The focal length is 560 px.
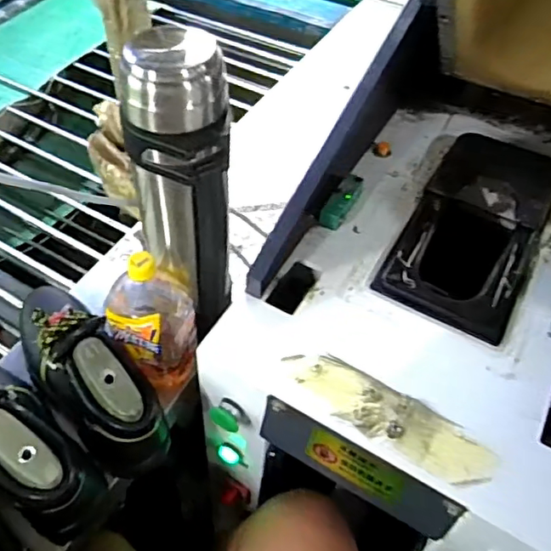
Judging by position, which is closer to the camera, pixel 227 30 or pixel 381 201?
pixel 381 201

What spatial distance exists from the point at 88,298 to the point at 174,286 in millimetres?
231

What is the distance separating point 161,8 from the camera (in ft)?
4.906

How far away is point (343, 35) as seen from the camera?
130.3cm

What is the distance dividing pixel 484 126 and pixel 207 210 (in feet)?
1.670

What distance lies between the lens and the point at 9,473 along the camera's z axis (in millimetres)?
530

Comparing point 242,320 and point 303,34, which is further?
point 303,34

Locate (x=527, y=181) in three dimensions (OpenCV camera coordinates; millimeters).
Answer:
(331, -127, 776)

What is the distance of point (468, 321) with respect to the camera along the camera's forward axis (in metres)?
0.635

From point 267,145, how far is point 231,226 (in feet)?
0.839

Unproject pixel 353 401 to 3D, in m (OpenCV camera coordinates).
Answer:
(0.074, 0.125, 0.571)

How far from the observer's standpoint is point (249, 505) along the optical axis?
88.1cm

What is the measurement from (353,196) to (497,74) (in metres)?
0.272

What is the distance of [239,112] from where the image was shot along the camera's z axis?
3.764ft

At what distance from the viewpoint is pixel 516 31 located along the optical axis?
0.716m

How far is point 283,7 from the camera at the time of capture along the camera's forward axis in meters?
1.489

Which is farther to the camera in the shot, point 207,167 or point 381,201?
point 381,201

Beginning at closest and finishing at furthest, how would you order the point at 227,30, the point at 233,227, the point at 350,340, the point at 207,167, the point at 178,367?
the point at 207,167
the point at 350,340
the point at 178,367
the point at 233,227
the point at 227,30

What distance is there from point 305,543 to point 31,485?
30.5 cm

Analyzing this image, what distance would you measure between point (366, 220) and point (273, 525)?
1.296ft

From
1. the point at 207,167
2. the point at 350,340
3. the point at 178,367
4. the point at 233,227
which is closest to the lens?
the point at 207,167

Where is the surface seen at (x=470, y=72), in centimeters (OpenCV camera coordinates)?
(27.6, -29.3, 82.5)

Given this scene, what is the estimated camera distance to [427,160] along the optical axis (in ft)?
2.702
